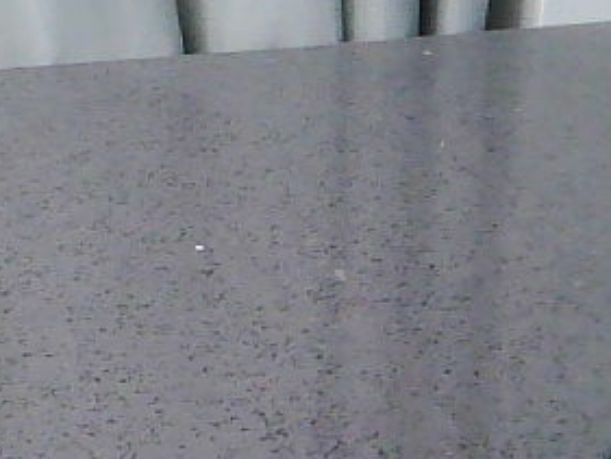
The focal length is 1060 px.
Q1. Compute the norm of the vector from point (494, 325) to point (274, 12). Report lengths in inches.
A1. About 13.2 in apart.

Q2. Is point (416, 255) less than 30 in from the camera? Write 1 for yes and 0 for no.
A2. 1

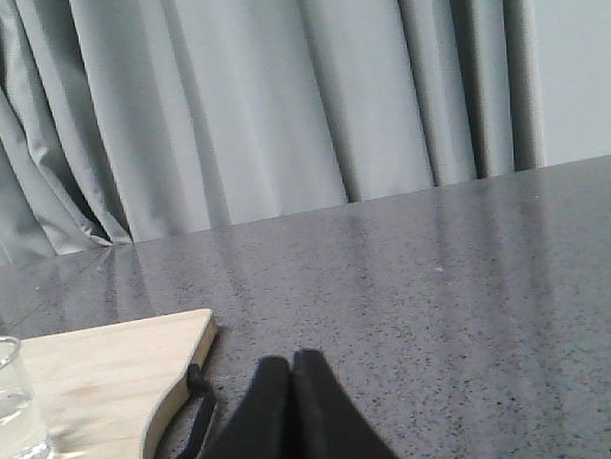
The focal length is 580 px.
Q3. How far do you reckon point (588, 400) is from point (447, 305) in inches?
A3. The distance is about 5.4 in.

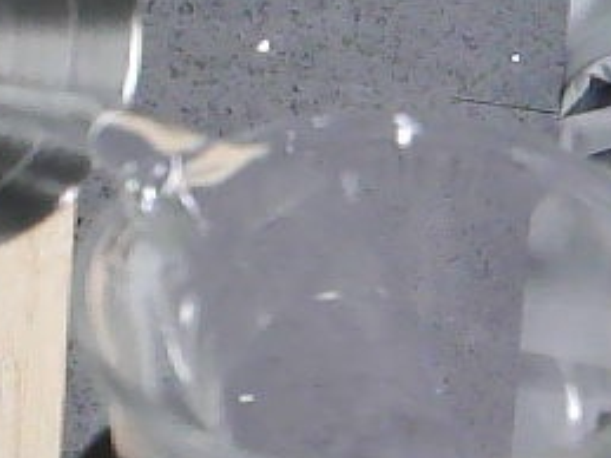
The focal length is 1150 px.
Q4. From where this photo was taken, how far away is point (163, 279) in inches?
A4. 3.9 in, roughly.

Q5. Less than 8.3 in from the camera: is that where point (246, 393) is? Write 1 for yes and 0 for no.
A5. 1

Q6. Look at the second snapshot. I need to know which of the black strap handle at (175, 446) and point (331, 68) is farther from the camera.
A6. I'd go with point (331, 68).

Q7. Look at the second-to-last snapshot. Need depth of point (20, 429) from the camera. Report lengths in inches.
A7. Its depth is about 11.2 in.

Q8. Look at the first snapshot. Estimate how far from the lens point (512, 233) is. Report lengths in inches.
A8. Looks like 21.0 in.

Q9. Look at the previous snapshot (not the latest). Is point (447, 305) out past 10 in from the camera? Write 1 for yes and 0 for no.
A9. 1

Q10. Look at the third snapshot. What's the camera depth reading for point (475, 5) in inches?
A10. It's 21.6 in away.

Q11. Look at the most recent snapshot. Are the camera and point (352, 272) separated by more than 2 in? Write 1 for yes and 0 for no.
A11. 1

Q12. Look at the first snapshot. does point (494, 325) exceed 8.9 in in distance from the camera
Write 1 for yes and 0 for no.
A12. 1

